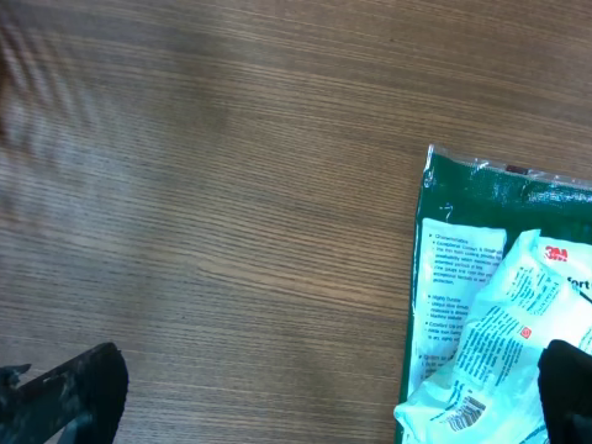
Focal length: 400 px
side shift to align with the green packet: right by 9.6 cm
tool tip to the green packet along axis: 16.0 cm
